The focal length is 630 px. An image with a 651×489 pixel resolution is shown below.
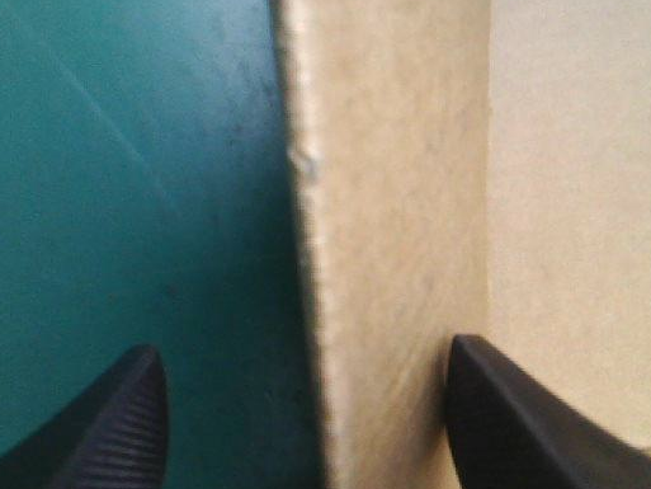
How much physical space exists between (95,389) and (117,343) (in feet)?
0.38

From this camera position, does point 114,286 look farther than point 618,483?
Yes

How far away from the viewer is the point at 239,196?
20.2cm

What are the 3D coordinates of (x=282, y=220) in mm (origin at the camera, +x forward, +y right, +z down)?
(203, -14, -8)

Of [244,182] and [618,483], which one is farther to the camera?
[244,182]

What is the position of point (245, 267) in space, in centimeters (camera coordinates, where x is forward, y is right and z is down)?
(20.5, -2.6, 0.8)

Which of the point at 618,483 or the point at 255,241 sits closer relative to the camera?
the point at 618,483

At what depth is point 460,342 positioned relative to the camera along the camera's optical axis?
0.11 metres

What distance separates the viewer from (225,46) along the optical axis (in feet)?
0.65

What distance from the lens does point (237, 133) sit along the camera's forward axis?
0.655 ft

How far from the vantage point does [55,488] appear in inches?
2.83

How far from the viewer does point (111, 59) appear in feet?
0.64

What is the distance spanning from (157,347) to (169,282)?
0.02m

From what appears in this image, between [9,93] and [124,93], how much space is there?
37 mm

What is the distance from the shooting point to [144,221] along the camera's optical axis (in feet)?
0.66

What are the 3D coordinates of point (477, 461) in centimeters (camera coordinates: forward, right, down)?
(10.5, 2.5, 3.5)

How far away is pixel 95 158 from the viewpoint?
7.76 inches

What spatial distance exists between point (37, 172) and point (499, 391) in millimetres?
162

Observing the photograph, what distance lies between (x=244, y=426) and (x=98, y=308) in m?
0.06

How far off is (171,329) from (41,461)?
13.0cm

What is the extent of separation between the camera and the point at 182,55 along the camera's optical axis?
0.20 m
